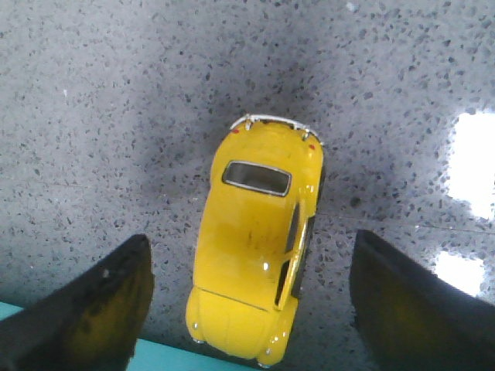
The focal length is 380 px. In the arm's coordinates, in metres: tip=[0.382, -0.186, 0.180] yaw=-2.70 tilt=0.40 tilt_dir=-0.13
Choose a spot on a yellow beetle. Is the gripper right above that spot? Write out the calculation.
Yellow beetle: pixel (267, 168)
Where the gripper would land: (266, 252)
Offset right in the image ~ -0.004 m
Offset up in the image ~ 0.029 m
Image right, in the arm's axes = (cos(yaw), sin(yaw)) = (cos(-2.70), sin(-2.70)) = (-0.904, -0.427)
Image up, in the arm's axes = (-sin(yaw), cos(yaw)) = (0.427, -0.904)
Move = offset right * image right + offset up * image up = -0.004 * (-0.904, -0.427) + 0.029 * (0.427, -0.904) = (0.016, -0.025) m
Target = tip + move = (0.382, -0.186) + (0.016, -0.025) = (0.398, -0.211) m
Length of the move = sqrt(0.016**2 + (-0.025)**2) = 0.030 m
Lined up (within 0.02 m)? 0.030 >= 0.02, so no
